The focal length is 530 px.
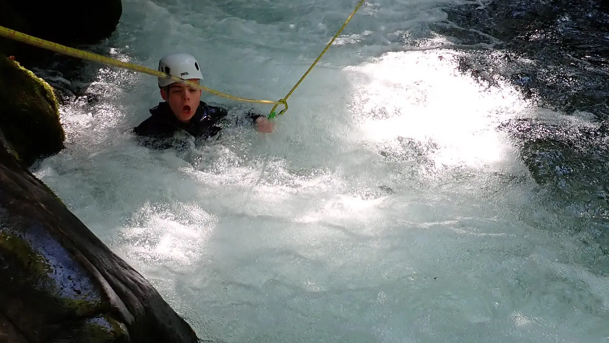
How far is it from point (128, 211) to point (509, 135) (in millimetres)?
3259

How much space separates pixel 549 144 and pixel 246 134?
8.63ft

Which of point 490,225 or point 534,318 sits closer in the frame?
point 534,318

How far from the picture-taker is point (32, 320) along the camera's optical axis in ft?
5.37

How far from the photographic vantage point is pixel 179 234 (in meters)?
3.51

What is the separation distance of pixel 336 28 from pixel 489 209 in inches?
145

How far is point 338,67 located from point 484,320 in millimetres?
3516

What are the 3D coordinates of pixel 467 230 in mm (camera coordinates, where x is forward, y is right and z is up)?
(3619, 1111, -404)

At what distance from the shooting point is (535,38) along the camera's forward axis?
6344mm

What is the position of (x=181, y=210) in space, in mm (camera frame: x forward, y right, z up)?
(3750, -880, -280)

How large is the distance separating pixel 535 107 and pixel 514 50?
1323mm

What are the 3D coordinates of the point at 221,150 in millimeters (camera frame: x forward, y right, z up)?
(4494, -716, 178)

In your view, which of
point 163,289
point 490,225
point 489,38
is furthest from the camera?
point 489,38

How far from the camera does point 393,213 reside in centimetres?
377

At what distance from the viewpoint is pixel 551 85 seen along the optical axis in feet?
17.7

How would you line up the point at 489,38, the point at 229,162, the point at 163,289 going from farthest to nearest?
the point at 489,38 → the point at 229,162 → the point at 163,289

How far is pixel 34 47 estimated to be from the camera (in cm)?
558

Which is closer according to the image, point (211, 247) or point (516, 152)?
point (211, 247)

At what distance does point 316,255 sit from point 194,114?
1855 millimetres

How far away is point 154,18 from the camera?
6760mm

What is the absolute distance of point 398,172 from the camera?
4.21 m

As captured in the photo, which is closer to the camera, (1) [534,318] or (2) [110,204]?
(1) [534,318]

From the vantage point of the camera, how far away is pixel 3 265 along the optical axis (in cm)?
166
